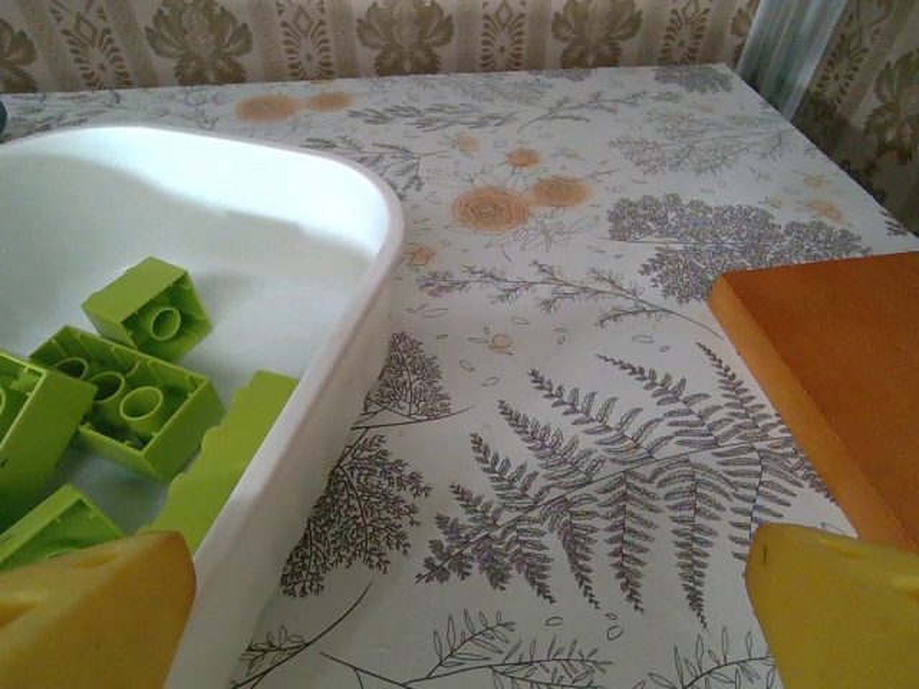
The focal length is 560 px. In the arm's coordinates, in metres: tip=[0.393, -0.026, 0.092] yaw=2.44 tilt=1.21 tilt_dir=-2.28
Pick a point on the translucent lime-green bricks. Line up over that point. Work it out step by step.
Translucent lime-green bricks: pixel (129, 388)
Spot straight below the gripper: (467, 678)
Offset right in the picture: about -0.109 m
Offset up in the picture: about 0.078 m
Picture right, in the arm's axes = (cos(yaw), sin(yaw)) = (cos(2.44), sin(2.44)) = (-0.764, 0.645)
Picture up, in the arm's axes = (-sin(yaw), cos(yaw)) = (-0.645, -0.764)
Move = offset right * picture right + offset up * picture up = -0.109 * (-0.764, 0.645) + 0.078 * (-0.645, -0.764) = (0.033, -0.130) m
New position = tip + move = (0.393, -0.026) + (0.033, -0.130) = (0.426, -0.156) m
Distance to move = sqrt(0.033^2 + (-0.130)^2) = 0.134 m
Lined up before the move (within 0.02 m)? 0.134 >= 0.02, so no
